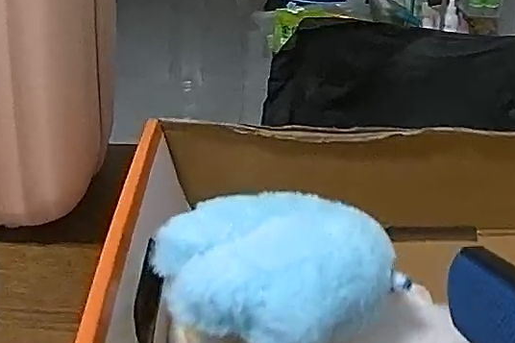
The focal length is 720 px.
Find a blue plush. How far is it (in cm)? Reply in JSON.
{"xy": [286, 273], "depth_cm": 22.2}
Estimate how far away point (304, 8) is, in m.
2.740
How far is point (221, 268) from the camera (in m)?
0.228
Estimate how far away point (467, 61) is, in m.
1.124
